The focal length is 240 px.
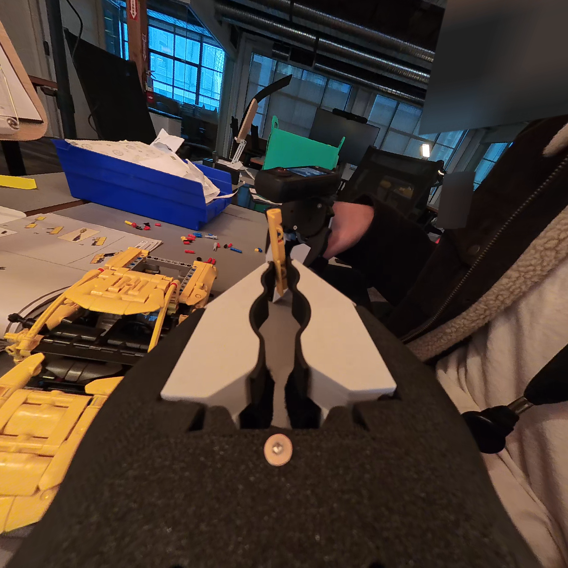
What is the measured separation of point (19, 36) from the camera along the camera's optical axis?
302.8 cm

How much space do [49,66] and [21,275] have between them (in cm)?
533.3

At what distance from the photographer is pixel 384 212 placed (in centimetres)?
36.6

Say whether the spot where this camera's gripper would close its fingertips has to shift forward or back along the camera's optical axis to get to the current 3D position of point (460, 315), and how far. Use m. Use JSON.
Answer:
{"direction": "forward", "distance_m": 0.137}

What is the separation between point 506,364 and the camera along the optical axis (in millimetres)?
244

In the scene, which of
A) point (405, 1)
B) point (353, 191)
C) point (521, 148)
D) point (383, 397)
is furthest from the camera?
point (405, 1)

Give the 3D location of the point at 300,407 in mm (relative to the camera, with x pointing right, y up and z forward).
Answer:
(15, -112, 215)

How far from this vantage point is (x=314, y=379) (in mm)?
69

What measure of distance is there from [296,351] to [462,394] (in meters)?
0.31

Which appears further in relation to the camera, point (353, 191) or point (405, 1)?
point (405, 1)

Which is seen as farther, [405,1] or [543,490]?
[405,1]

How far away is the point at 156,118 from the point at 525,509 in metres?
5.71

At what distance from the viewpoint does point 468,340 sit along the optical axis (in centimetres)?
30.6

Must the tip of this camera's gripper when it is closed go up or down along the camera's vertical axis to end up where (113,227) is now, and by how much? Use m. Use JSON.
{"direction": "up", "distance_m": 0.087}

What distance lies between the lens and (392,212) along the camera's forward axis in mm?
373

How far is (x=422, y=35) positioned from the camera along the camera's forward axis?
400.6cm

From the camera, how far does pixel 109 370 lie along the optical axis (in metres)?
0.17

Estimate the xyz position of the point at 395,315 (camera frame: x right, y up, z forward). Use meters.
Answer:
(0.178, -0.050, 0.379)

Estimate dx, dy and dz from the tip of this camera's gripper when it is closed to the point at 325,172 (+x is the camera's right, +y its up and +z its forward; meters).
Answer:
(0.051, 0.121, 0.136)

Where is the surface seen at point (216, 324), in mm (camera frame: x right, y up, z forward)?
(-25, -15, 86)

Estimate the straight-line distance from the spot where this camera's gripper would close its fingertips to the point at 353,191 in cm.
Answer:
132.7

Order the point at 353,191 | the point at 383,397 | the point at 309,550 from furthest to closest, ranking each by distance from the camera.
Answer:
the point at 353,191
the point at 383,397
the point at 309,550

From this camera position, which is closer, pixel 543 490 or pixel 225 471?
pixel 225 471

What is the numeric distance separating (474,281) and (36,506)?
1.249ft

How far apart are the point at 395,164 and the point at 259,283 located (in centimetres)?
134.6

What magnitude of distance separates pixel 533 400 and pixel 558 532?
9.4 centimetres

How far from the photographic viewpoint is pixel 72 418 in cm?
13.9
